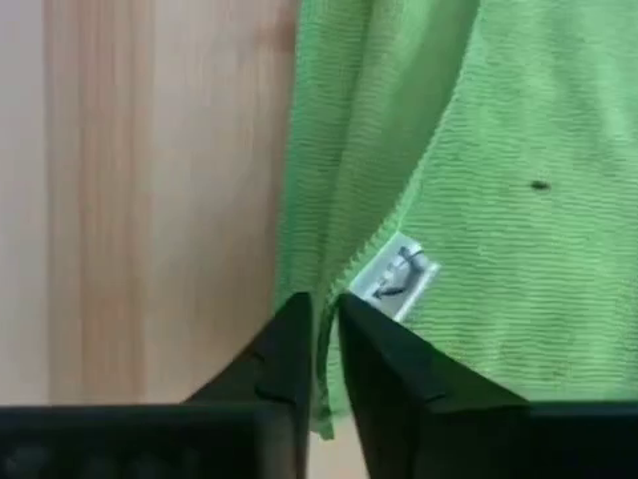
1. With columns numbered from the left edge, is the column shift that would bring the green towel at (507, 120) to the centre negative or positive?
Negative.
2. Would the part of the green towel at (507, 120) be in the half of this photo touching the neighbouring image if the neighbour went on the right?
Yes.
